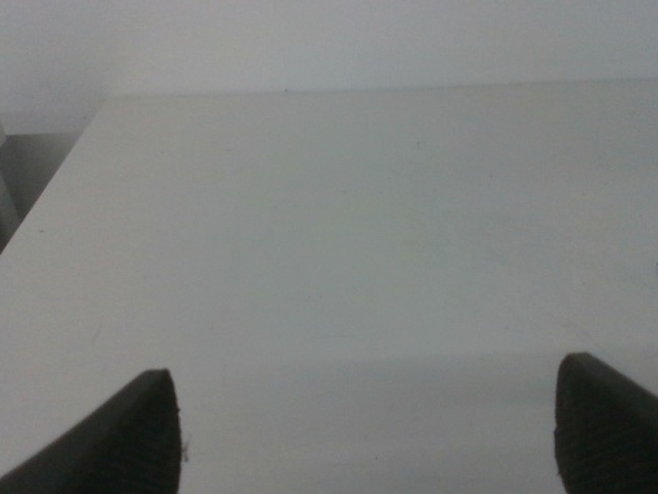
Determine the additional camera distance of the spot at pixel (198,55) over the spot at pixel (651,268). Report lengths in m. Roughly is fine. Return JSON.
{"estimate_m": 0.24}
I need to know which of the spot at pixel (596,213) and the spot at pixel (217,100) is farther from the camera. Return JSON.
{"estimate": "spot at pixel (217,100)"}
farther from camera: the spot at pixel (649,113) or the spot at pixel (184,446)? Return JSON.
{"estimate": "spot at pixel (649,113)"}
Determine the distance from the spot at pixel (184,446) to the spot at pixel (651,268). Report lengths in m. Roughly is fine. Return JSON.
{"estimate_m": 0.28}
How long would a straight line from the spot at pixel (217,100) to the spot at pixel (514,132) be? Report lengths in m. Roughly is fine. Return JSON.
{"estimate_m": 0.29}
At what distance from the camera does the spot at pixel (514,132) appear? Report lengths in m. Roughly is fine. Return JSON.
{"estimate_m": 0.53}
